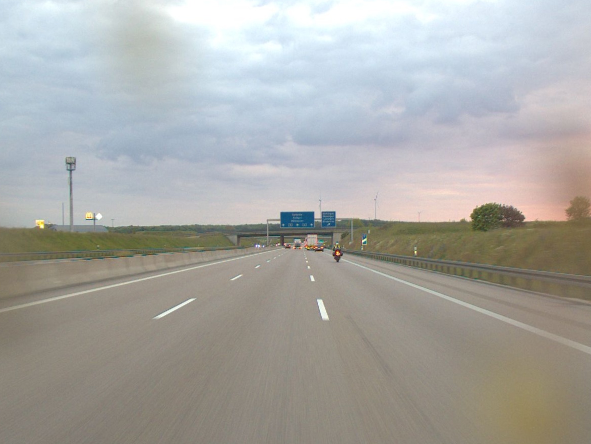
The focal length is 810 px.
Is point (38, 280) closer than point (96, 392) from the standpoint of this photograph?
No

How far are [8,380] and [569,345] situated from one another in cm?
838

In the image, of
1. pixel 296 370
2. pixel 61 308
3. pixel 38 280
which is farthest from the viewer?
pixel 38 280

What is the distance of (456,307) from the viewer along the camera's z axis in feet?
66.6

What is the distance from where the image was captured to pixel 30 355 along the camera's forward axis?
1119 centimetres

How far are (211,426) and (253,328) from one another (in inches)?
312

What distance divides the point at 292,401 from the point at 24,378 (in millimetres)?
3306

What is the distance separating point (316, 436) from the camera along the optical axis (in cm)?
652

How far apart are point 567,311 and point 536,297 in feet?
19.4

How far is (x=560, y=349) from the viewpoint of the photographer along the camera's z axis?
12.1 meters

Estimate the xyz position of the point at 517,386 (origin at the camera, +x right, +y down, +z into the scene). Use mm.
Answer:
(2468, 1740, 8968)

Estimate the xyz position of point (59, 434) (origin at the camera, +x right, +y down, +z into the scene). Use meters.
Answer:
(-1.91, 1.64, 6.61)

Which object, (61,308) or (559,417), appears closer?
(559,417)

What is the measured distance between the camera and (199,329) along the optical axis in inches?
577

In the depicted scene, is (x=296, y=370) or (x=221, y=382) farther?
(x=296, y=370)

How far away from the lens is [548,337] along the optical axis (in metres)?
13.9

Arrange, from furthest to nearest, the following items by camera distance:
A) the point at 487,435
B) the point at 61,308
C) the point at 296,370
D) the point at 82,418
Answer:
1. the point at 61,308
2. the point at 296,370
3. the point at 82,418
4. the point at 487,435

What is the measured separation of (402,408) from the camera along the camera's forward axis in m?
7.68

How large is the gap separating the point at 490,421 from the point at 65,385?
4.55 m

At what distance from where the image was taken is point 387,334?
554 inches

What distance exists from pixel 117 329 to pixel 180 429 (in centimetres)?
809

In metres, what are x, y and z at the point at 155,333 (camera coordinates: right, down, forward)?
(-2.39, 1.82, 13.99)

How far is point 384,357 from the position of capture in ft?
36.8
